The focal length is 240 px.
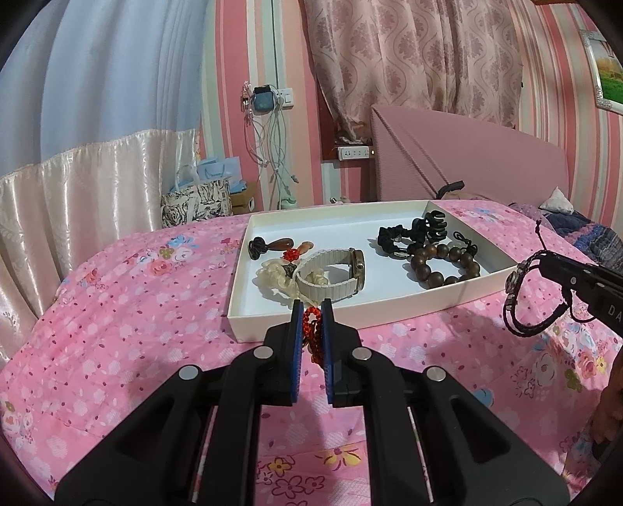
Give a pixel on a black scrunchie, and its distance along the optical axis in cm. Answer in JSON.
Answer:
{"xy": [393, 239], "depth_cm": 33.9}

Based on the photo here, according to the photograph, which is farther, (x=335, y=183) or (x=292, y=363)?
(x=335, y=183)

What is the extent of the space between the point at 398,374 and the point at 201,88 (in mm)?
1206

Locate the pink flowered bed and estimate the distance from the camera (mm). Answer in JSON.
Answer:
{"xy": [117, 311], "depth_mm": 213}

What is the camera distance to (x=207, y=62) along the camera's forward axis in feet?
2.534

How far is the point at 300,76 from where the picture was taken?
0.867 meters

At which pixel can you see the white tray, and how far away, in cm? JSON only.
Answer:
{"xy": [389, 315], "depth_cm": 20.2}

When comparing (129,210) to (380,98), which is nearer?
(129,210)

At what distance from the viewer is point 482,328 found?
18.2cm

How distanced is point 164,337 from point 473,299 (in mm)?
328

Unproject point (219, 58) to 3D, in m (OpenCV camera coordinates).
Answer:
(-0.414, -0.858, 0.775)

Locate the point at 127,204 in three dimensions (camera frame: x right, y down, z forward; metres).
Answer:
(-0.458, -0.108, 0.465)

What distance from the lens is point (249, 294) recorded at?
0.851ft

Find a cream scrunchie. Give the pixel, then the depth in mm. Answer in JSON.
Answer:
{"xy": [277, 278], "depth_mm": 228}

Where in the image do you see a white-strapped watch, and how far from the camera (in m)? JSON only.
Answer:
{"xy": [331, 273], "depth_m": 0.286}

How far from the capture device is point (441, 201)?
0.500 meters

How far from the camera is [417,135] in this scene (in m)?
0.949

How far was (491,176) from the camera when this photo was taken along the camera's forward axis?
103.3 cm

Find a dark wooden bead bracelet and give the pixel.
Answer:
(444,265)

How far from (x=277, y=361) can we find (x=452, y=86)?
4.652 ft

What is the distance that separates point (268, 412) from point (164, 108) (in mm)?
788

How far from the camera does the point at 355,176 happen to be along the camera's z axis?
111.5 centimetres

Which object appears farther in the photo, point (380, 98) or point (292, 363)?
point (380, 98)
